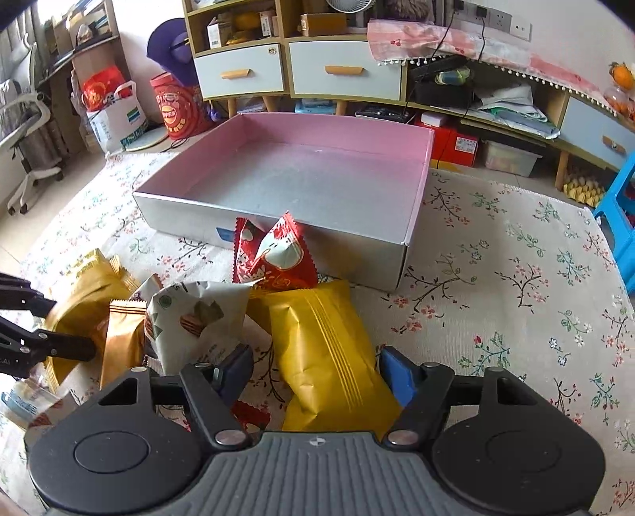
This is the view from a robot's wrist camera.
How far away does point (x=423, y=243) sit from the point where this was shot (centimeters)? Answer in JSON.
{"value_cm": 22.9}
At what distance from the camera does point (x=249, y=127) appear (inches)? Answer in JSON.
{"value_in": 13.6}
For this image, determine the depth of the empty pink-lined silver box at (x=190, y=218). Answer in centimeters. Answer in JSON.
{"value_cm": 22.3}
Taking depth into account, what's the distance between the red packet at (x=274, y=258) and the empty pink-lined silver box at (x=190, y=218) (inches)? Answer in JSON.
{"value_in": 4.2}
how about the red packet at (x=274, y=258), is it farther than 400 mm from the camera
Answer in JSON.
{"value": false}
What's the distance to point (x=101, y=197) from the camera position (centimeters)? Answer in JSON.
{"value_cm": 34.0}
